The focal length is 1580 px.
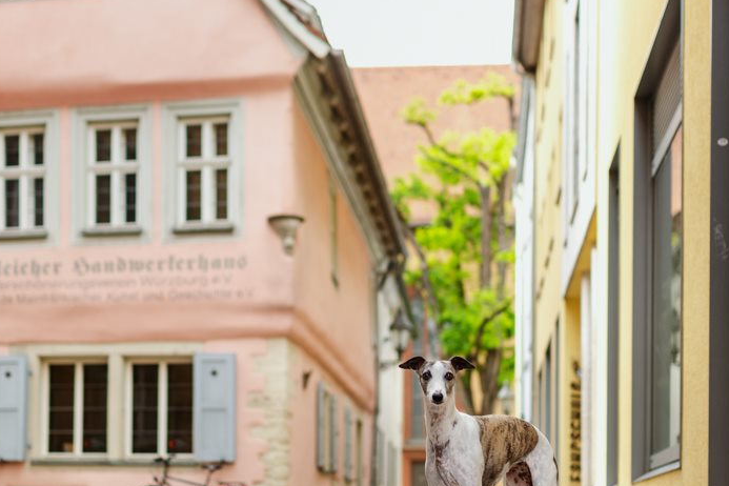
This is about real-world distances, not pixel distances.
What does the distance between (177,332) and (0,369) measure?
7.72 feet

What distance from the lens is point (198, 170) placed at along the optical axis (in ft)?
67.8

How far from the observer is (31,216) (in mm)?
20880

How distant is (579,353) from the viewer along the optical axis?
20.1m

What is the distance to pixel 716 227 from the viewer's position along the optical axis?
820 centimetres

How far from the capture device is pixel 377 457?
34741 mm

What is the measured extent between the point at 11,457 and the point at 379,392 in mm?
16415

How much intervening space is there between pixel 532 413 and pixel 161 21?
1140 cm

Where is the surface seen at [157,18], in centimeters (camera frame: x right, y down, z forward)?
(-274, -298, 2093)

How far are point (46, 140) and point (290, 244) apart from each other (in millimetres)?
3641

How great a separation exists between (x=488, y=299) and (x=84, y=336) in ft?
48.6

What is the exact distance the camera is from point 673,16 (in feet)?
34.4

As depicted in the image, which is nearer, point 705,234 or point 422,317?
point 705,234

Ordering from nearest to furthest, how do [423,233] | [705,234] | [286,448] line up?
[705,234] → [286,448] → [423,233]

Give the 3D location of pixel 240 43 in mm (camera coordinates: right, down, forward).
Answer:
(-1614, -2592, 20598)

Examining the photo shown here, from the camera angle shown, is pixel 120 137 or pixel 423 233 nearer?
pixel 120 137

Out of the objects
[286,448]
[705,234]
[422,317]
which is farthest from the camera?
[422,317]

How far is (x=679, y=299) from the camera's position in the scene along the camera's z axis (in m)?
10.3

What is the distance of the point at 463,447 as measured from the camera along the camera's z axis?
6146 mm

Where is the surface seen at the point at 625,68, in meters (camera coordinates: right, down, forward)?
(2.07, -1.38, 12.80)

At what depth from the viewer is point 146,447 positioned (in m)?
20.1

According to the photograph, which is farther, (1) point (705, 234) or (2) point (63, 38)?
(2) point (63, 38)

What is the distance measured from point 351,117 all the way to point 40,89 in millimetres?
4862
